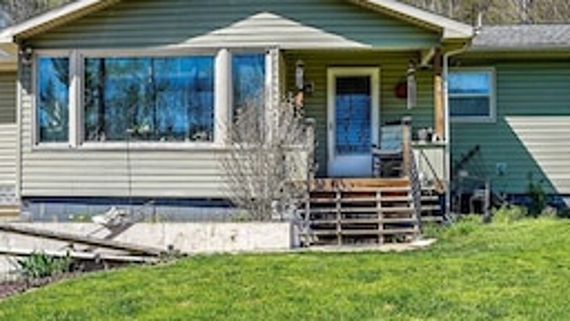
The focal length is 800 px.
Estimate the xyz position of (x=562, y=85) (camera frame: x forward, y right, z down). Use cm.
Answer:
(1506, 515, -137)

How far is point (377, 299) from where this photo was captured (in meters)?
6.46

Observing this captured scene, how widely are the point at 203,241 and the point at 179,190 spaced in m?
3.01

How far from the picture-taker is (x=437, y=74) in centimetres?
1343

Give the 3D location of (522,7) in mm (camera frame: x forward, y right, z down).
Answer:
(39250, 11427, -7310)

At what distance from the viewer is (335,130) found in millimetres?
15171

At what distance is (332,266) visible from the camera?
7.99 m

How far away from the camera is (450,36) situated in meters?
12.9

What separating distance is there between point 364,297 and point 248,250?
3.87 m

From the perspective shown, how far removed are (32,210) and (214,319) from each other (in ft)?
28.0

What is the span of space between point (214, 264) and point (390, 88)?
24.8ft

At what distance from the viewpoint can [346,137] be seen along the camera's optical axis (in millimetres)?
15192

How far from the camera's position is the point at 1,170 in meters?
15.7

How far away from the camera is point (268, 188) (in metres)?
11.8

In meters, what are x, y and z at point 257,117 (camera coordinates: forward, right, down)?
(12.55, -0.44, -0.67)

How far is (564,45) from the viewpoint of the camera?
14.5 m

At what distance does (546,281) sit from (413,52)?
7979mm

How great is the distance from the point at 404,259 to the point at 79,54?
7493mm
